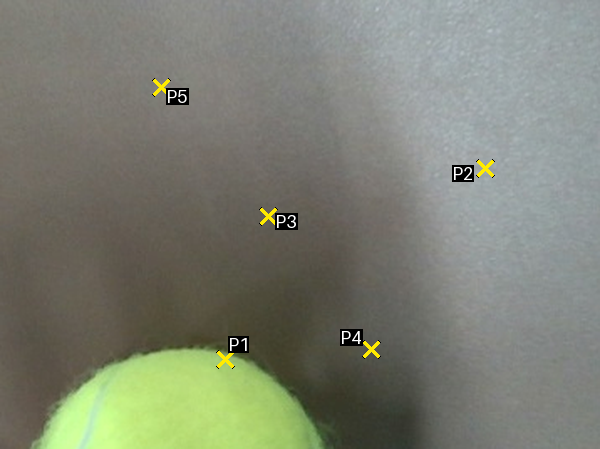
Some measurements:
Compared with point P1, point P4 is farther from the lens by 2.3 cm.
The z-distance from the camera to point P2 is 15.5 cm.
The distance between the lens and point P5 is 15.4 cm.
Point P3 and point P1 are 3.7 cm apart.
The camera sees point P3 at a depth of 15.8 cm.
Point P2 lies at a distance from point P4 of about 5.1 cm.
